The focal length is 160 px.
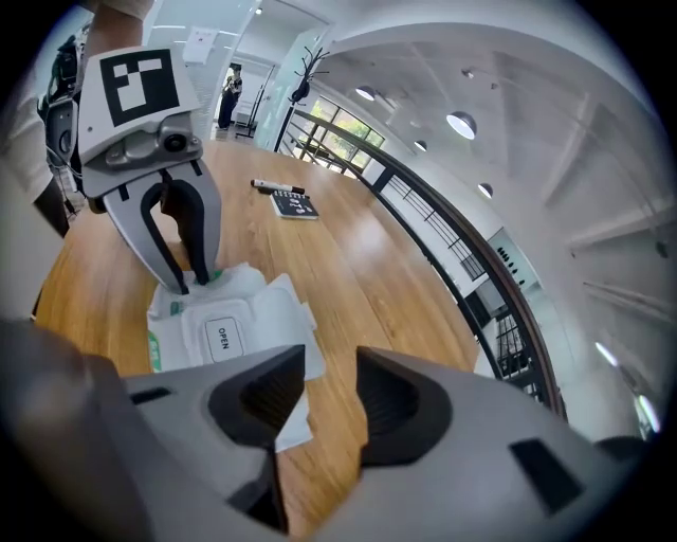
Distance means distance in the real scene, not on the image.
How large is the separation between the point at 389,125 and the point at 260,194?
5.233 m

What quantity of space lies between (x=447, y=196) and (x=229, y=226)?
6.481 metres

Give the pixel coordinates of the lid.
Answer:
[220, 338]

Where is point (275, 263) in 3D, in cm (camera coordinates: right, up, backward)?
(-8.7, 0.9, -24.4)

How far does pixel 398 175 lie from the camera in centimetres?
79.2

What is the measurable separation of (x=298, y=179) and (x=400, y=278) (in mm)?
437

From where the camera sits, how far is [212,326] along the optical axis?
0.390ft

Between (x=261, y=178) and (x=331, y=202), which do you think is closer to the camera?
(x=261, y=178)

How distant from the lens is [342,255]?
0.338m

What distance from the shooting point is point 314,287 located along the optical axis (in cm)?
25.5

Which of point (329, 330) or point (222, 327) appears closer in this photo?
point (222, 327)

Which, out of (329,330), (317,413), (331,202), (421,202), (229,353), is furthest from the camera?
(421,202)

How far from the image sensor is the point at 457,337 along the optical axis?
1.254 feet

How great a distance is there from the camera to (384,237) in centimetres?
50.8

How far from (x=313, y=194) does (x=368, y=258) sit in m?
0.260

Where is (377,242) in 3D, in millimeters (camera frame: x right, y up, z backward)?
(137, 77, -458)

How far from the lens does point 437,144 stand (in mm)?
4167

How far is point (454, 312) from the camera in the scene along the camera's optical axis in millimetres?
458
